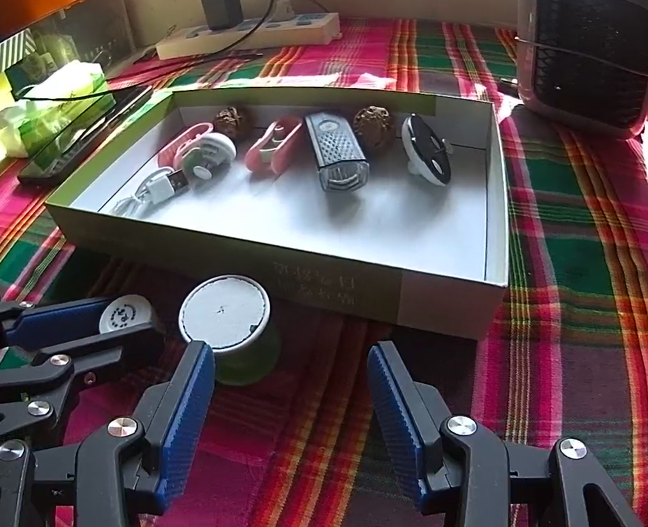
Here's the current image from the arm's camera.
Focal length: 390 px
The spot at pixel column 552, row 222 lies at roughly 8 in from the camera.
Along the optical axis, the spot at pixel column 528, row 170 is offset behind the spot at pixel column 91, row 221 by 2 in.
From where the picture was taken, the spot at pixel column 323, row 451 is about 5 in away.
As the crow flies, the spot at pixel column 539, row 110 to the spot at pixel column 425, row 114 is 4 in.
From the lens, the spot at pixel column 539, row 110 is about 10 in away.
